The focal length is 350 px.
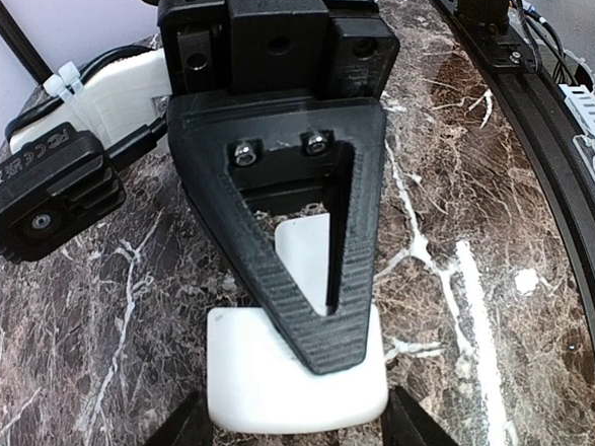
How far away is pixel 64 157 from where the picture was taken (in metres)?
0.089

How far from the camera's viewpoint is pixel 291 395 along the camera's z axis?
86mm

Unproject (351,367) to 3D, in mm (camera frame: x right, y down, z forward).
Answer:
(14, 38, 86)

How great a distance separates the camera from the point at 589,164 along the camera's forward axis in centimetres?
22.1

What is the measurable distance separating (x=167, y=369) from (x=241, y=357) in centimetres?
15.8

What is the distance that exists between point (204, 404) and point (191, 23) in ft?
0.341

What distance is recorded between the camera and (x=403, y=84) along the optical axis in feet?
0.998

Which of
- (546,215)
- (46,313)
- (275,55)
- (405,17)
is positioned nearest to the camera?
(275,55)

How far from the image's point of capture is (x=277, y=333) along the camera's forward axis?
9.2cm

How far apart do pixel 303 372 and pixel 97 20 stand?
0.708m

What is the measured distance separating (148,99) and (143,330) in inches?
7.30

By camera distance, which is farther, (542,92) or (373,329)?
(542,92)

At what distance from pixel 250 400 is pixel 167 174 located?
0.848 feet

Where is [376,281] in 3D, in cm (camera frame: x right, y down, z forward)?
(5.2, 3.8, 22.3)

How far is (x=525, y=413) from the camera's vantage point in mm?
157

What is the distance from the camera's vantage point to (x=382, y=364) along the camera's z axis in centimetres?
9.2

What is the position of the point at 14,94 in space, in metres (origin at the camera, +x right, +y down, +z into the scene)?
(-0.565, -0.257, 0.501)

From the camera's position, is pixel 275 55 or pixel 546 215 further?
pixel 546 215

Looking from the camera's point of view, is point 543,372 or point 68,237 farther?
point 543,372

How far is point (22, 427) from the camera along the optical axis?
7.89 inches

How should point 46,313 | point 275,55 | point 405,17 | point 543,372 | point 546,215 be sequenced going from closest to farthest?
point 275,55 → point 543,372 → point 546,215 → point 46,313 → point 405,17

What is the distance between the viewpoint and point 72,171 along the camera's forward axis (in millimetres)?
91

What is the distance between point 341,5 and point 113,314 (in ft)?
0.852
